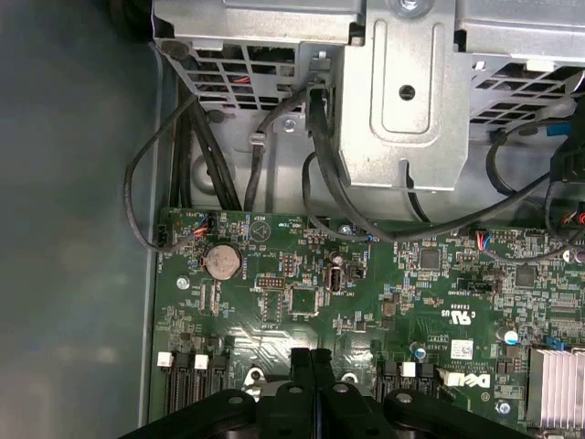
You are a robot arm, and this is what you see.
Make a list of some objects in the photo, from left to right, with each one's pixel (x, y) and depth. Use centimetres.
- black memory slot: [182, 381]; 21.0 cm
- black cable: [186, 140]; 22.8 cm
- black cable: [203, 130]; 22.0 cm
- black cable: [219, 188]; 22.4 cm
- silver coin cell battery: [221, 262]; 20.9 cm
- silver metal bracket: [258, 138]; 22.6 cm
- black cable: [289, 104]; 19.6 cm
- black cable: [306, 192]; 20.8 cm
- black cable: [317, 122]; 14.9 cm
- silver metal bracket: [402, 94]; 13.7 cm
- black cable: [412, 197]; 21.9 cm
- green circuit board: [438, 315]; 21.5 cm
- black cable: [494, 176]; 20.3 cm
- silver heat sink: [556, 385]; 20.5 cm

